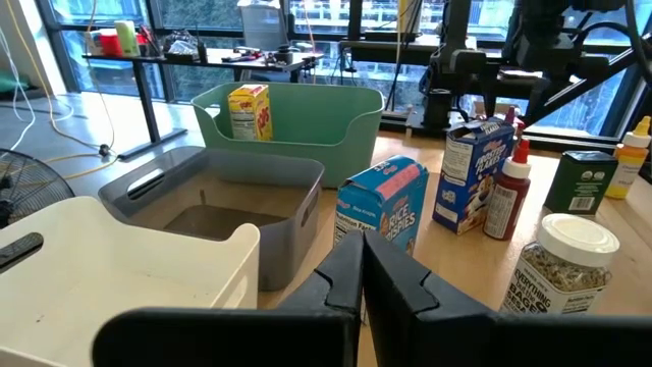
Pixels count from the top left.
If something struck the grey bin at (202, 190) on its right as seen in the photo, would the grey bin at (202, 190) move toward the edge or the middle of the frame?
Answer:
the edge
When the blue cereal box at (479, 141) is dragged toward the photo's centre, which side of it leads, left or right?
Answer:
left
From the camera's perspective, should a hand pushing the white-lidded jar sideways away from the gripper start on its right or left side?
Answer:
left
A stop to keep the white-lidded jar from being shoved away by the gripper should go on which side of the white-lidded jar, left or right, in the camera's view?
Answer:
right
